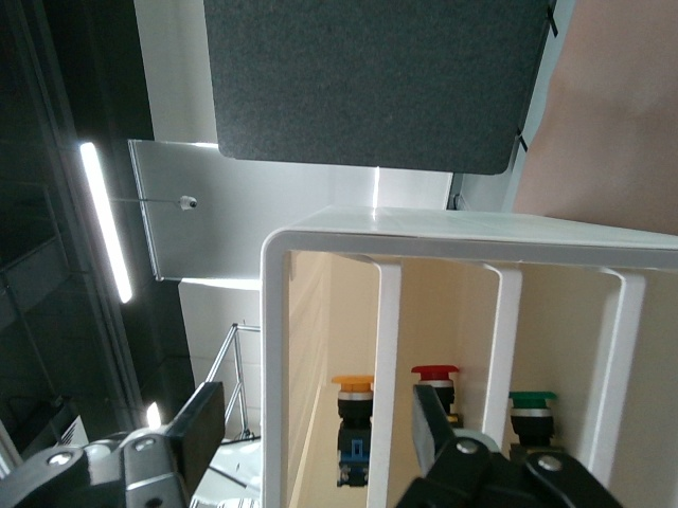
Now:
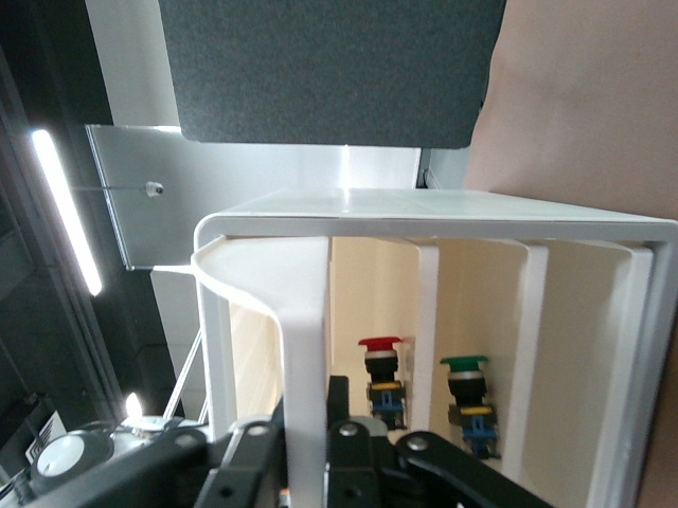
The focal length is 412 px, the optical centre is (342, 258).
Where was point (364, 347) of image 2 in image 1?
[418, 375]
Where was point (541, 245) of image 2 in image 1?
[638, 274]
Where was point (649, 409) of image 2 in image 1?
out of view
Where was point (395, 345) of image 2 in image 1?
[452, 375]
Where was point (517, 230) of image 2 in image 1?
[612, 256]
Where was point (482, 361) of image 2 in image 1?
[550, 398]
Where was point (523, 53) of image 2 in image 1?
[589, 75]
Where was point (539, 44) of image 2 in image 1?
[609, 65]
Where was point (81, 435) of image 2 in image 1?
[107, 444]
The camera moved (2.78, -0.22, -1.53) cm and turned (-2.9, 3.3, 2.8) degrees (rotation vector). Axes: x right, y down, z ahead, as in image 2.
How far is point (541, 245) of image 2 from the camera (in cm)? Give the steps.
Same point in image 1: (638, 274)
Lens distortion: small
With the camera's turn undone = (638, 274) rotated by (2.9, -3.3, -2.8) degrees = (603, 240)
Disparity in x = 603 − 541 = 62 px
Pixels from centre = 603 − 342 = 261 px
Depth = (focal length × move right − pixels from centre × move ahead) / disparity = (412 × 2.78 − 261 × (-1.53)) / 62 = (1145.36 − (-399.33)) / 62 = 1544.69 / 62 = 24.9 cm
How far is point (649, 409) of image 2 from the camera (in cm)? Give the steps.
Same point in image 1: out of view, so can't triangulate
Depth ≈ 26.8 cm
